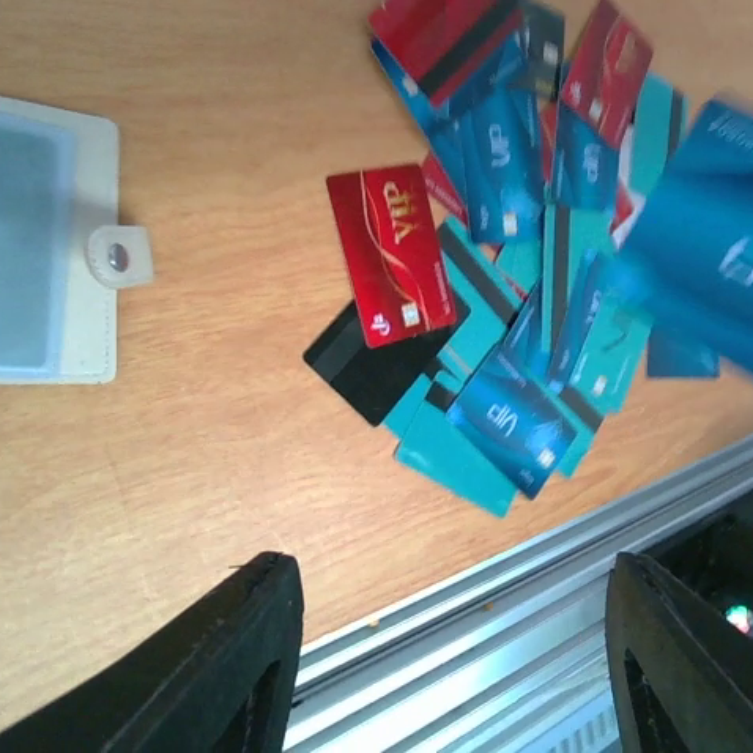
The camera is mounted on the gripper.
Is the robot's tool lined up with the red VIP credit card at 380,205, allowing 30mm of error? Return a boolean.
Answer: false
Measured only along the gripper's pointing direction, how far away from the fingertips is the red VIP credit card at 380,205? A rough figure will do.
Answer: 24cm
